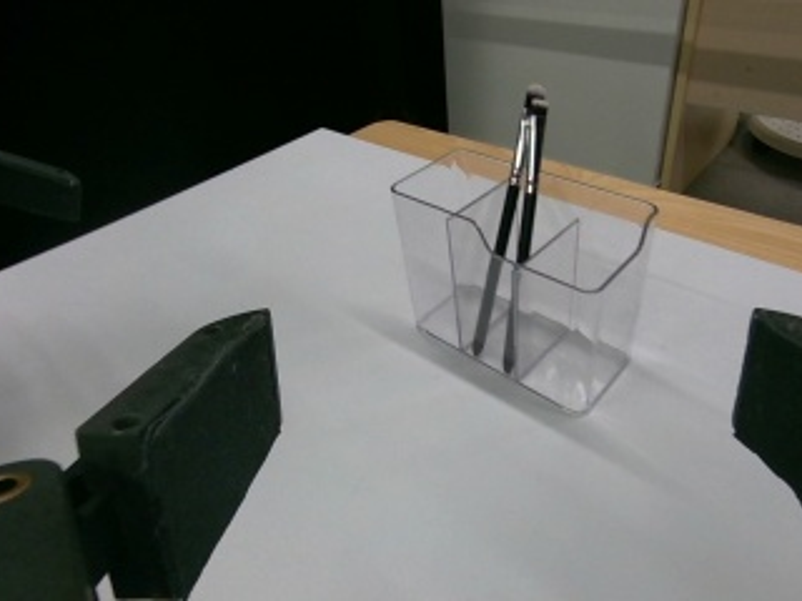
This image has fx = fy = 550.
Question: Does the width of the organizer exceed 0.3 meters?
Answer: No.

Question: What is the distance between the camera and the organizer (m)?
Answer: 0.240 meters.

